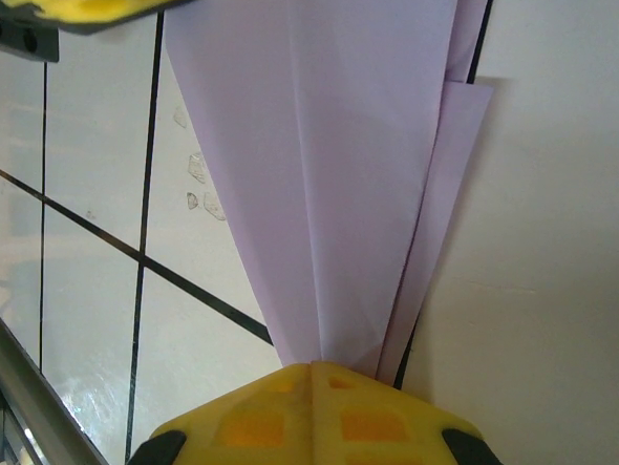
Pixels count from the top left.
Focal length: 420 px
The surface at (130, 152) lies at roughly fifteen centimetres from the camera.
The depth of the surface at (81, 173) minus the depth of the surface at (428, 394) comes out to nine centimetres.
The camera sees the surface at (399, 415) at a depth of seven centimetres.
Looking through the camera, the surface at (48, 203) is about twenty centimetres away.
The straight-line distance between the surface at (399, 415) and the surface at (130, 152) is twelve centimetres.
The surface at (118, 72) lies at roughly fifteen centimetres from the camera.
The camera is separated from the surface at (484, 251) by seven centimetres.
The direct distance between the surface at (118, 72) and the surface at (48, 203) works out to nine centimetres.
